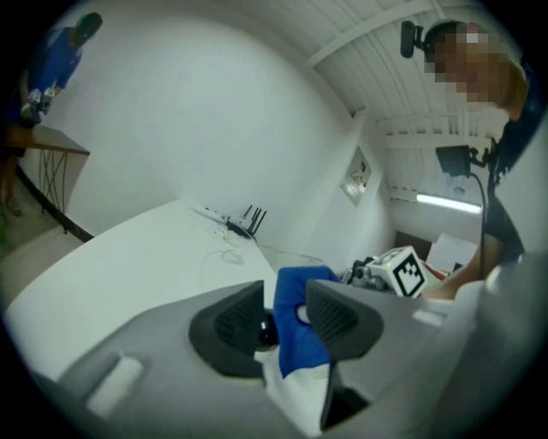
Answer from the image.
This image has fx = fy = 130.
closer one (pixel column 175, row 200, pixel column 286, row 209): Pixel column 175, row 200
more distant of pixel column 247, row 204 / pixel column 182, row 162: Pixel column 247, row 204
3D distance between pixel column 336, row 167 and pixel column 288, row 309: 1.39 meters
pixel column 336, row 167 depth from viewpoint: 1.23 meters
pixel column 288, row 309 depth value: 0.15 meters
